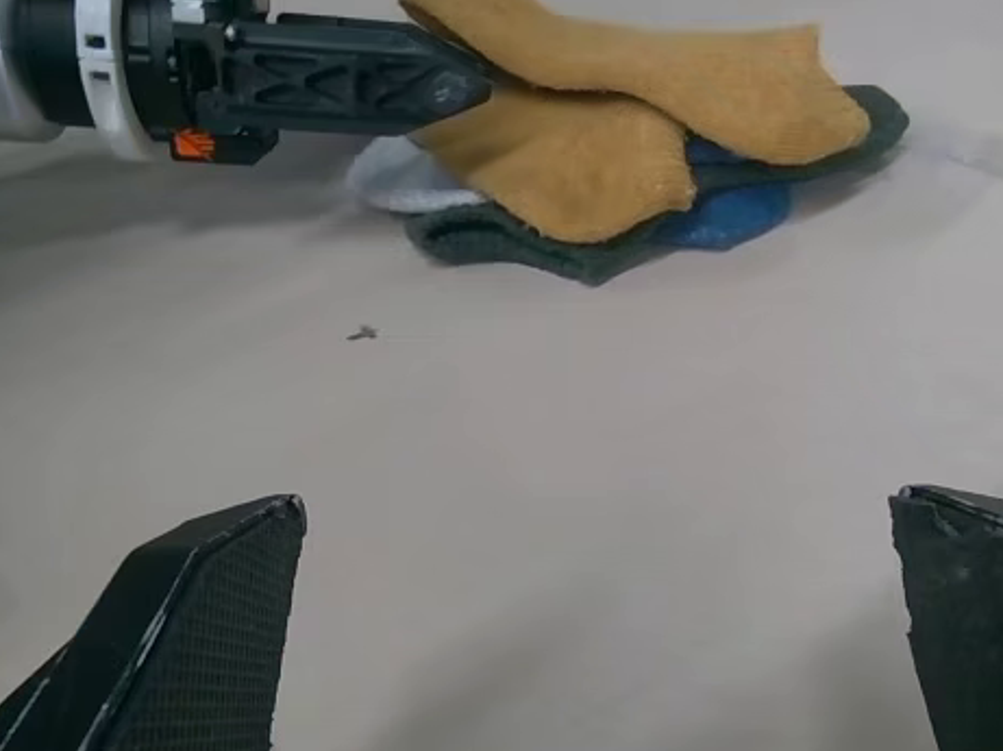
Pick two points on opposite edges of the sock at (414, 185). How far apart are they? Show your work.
Actual span ≈ 2.4 cm
Edges: (393, 213), (435, 160)
Span in pixels = √((435 − 393)² + (213 − 160)²) = 68 px
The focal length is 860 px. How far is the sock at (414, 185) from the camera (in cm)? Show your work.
Distance = focal length × actual span ÷ span in pixels = 860 × 2.4 ÷ 68 = 30.4 cm
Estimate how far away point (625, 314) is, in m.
0.245
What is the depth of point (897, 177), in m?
0.287
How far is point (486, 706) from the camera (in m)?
0.154
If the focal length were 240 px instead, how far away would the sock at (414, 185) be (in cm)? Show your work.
Distance = focal length × actual span ÷ span in pixels = 240 × 2.4 ÷ 68 = 8.5 cm
